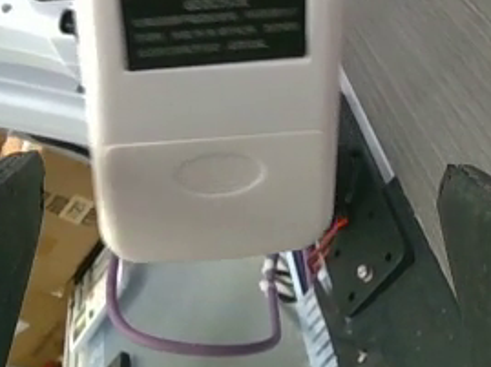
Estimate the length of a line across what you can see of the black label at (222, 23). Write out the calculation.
True size ~ 3.5 cm
Edges: (124, 31), (304, 18)
Apparent size = sqrt((304 - 124)**2 + (31 - 18)**2) = 180 px
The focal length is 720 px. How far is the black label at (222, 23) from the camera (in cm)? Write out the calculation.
Depth = focal length * true size / apparent size = 720 * 3.5 / 180 = 14.0 cm
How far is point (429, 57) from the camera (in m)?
0.526
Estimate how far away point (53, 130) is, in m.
0.464
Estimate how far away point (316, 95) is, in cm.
14.7
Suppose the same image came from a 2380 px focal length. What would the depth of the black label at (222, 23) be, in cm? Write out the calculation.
Depth = focal length * true size / apparent size = 2380 * 3.5 / 180 = 46.3 cm
